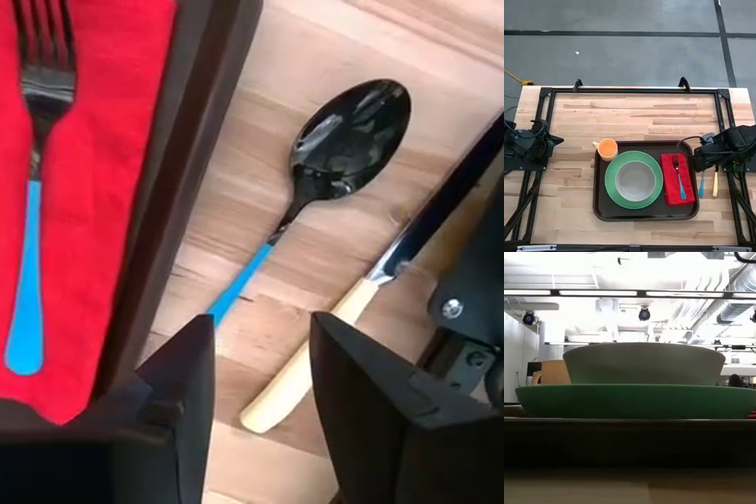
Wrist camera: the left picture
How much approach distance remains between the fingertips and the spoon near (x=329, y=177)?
4.8 inches
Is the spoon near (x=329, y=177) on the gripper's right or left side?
right
